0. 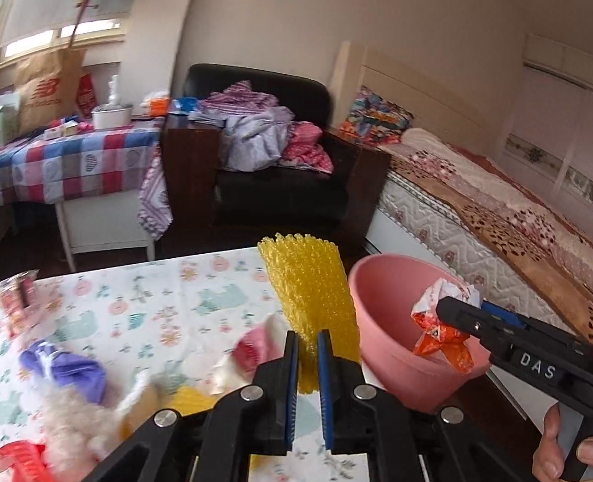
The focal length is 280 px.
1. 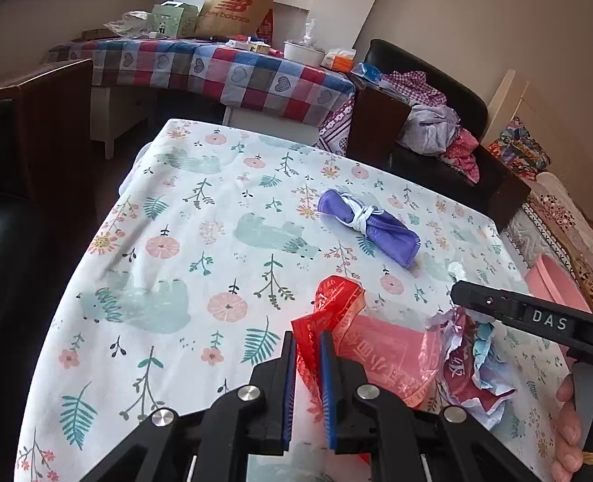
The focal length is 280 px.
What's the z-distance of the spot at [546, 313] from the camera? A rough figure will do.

Around 10 centimetres

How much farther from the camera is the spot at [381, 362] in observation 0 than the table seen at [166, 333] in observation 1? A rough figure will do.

14 centimetres

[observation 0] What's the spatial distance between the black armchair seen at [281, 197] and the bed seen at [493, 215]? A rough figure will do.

Around 85 centimetres

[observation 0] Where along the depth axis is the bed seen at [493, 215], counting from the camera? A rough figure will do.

Around 93 centimetres

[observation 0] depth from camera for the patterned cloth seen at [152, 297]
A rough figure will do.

Around 29 centimetres

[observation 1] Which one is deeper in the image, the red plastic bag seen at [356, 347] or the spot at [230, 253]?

The spot at [230, 253]

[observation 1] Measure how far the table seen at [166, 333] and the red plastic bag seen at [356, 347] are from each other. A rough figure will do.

Around 10 centimetres

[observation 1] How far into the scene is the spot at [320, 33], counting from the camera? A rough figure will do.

Around 115 centimetres

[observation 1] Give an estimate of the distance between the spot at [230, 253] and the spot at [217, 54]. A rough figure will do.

Around 88 centimetres

